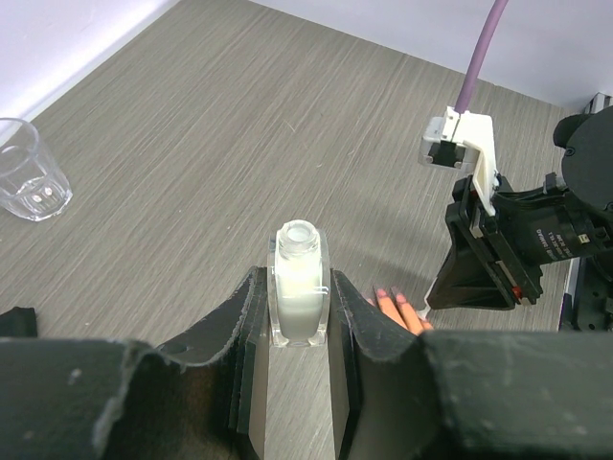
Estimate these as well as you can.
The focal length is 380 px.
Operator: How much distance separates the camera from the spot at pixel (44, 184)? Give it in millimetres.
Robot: 403
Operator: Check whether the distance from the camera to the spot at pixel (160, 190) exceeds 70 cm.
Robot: No
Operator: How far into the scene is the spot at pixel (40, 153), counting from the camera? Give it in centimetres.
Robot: 39
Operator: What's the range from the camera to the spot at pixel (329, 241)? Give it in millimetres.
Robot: 430
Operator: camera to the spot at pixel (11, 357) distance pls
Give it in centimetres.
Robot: 3
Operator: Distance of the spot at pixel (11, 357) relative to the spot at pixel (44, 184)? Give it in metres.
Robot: 0.46
